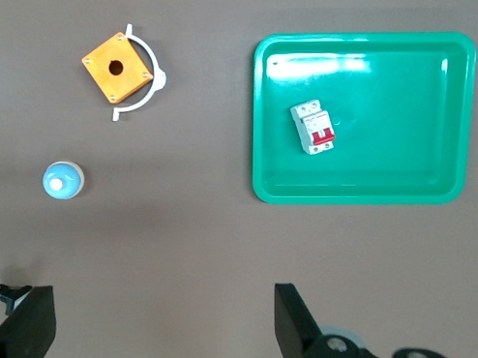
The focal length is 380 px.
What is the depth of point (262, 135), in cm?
58.6
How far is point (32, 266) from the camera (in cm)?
65.6
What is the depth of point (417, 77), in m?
0.585
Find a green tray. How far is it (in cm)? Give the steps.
Pixel: (361, 195)
Edges: (252, 118), (471, 118)
Span in the image = 471 - 252 = 219 px
Real span ~ 33.5 cm
Depth = focal length * real span / span in the image = 380 * 33.5 / 219 = 58.1 cm
